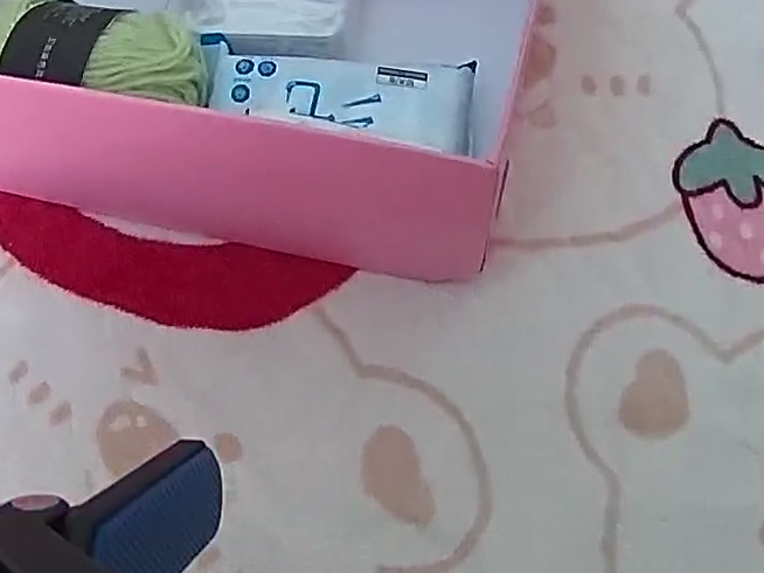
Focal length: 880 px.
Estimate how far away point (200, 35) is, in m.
0.375
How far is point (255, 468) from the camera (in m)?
0.321
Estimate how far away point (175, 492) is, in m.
0.117
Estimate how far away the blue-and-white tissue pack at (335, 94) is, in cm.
38.3
